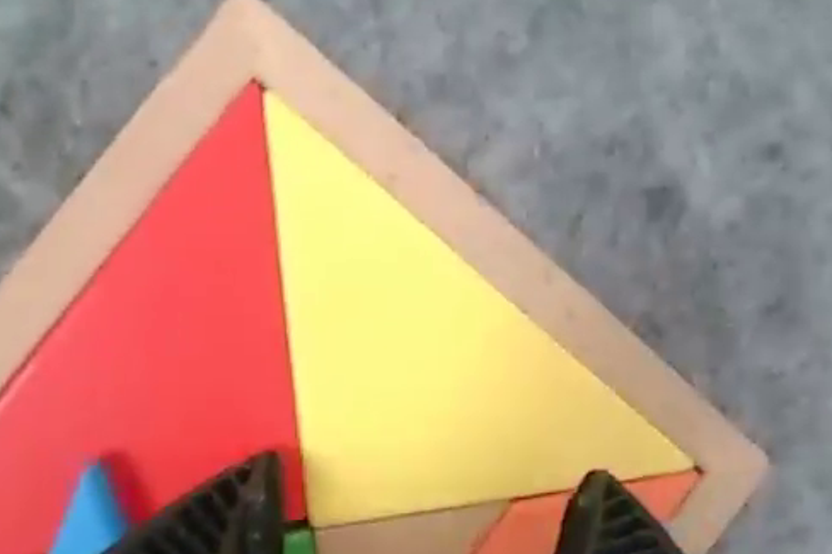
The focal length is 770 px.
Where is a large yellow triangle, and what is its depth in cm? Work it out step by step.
Location: (418, 358)
Opposite edges: (305, 476), (482, 275)
Size in the image = sqrt((482 - 305)^2 + (476 - 275)^2) = 268 px
Actual size: about 4.4 cm
Depth = focal length * actual size / size in the image = 770 * 4.4 / 268 = 12.6 cm
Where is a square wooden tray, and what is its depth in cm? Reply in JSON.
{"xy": [127, 174], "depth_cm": 12.1}
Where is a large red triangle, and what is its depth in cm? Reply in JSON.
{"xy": [147, 358], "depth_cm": 12.2}
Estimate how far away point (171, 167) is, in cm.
12.2
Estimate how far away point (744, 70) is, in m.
0.139
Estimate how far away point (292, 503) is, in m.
0.126
